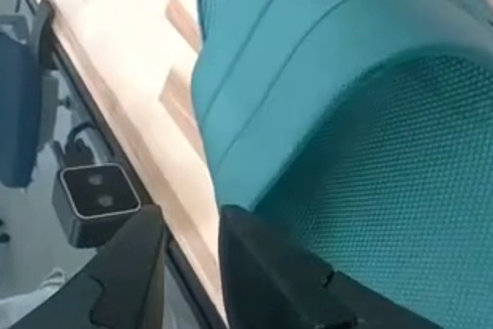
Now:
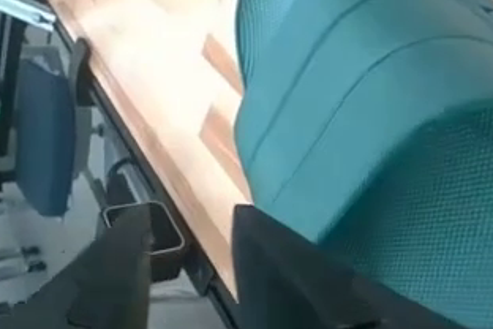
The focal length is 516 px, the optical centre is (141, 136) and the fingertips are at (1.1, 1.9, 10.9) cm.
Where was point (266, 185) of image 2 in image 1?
[218, 138]
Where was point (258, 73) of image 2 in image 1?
[215, 26]
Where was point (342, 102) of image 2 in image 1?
[293, 52]
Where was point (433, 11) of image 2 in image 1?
out of view
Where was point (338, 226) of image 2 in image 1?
[286, 174]
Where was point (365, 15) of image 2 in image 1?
out of view
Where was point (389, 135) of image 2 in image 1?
[337, 81]
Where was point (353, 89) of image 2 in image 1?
[304, 39]
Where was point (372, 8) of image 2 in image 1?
out of view
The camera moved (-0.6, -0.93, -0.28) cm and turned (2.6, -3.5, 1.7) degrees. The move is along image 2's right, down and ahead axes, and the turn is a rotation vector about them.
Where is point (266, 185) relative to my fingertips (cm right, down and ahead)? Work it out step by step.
Same point in image 1: (218, 138)
Lens distortion: small
Corrected for the turn = (218, 138) rotated by (-2.6, 3.5, -1.7) degrees = (251, 159)
Disparity in y = 159 - 185 = -26 px
Pixels from centre = 159 - 136 = 23 px
Depth = (focal length * move down - pixels from centre * move ahead) / disparity = (516 * (-0.93) - 23 * (-0.28)) / (-26) = (-479.88 - (-6.44)) / (-26) = -473.44 / (-26) = 18.2 cm
Right of the camera = (x - centre x) * depth / focal length = (266 - 141) * 18.2 / 516 = 4.4 cm
Down from the camera = (y - centre y) * depth / focal length = (185 - 136) * 18.2 / 516 = 1.7 cm
From the fingertips = (right, down, depth) - fingertips = (4.4, 1.7, 18.2) - (1.1, 1.9, 10.9) = (3.3, -0.2, 7.3) cm
Between the fingers? no
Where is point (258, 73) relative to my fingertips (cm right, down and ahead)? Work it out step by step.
Same point in image 1: (215, 26)
Lens distortion: small
Corrected for the turn = (215, 26) rotated by (-2.6, 3.5, -1.7) degrees = (244, 47)
Disparity in y = 47 - 73 = -26 px
Pixels from centre = 47 - 136 = -89 px
Depth = (focal length * move down - pixels from centre * move ahead) / disparity = (516 * (-0.93) - (-89) * (-0.28)) / (-26) = (-479.88 - 24.92) / (-26) = -504.8 / (-26) = 19.4 cm
Right of the camera = (x - centre x) * depth / focal length = (258 - 141) * 19.4 / 516 = 4.4 cm
Down from the camera = (y - centre y) * depth / focal length = (73 - 136) * 19.4 / 516 = -2.4 cm
From the fingertips = (right, down, depth) - fingertips = (4.4, -2.4, 19.4) - (1.1, 1.9, 10.9) = (3.3, -4.3, 8.5) cm
Between the fingers? no
